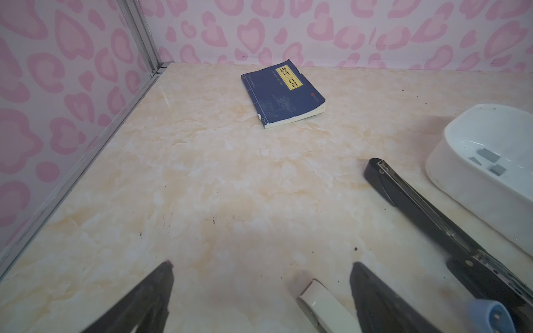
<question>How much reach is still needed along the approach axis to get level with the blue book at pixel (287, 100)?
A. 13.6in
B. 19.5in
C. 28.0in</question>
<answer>A</answer>
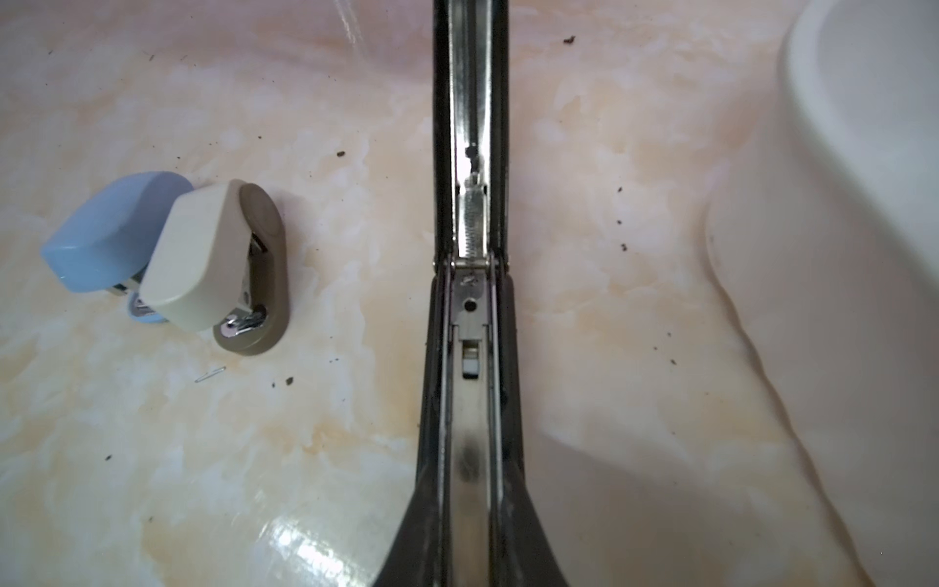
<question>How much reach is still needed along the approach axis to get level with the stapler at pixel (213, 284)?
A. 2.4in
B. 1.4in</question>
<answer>B</answer>
